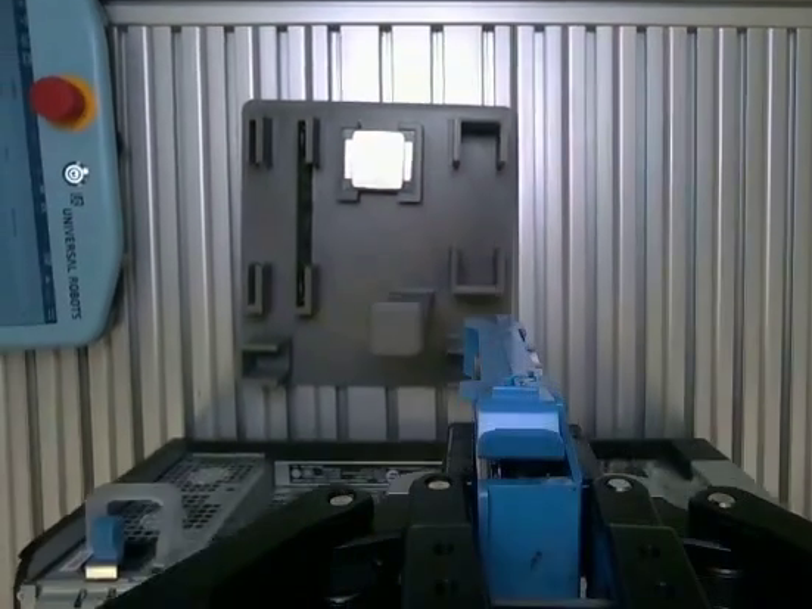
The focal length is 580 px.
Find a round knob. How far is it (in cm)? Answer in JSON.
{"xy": [56, 99], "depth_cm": 38.2}
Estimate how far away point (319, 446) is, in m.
0.439
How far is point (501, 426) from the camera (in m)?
0.125
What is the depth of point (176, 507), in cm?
32.0
